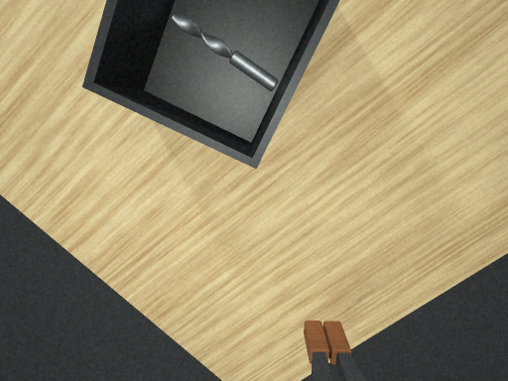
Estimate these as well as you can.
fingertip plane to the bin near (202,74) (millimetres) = 111
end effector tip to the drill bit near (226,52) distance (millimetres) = 167
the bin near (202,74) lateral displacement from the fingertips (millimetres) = left by 66
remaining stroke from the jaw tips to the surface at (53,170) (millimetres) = 109
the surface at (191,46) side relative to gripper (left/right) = left
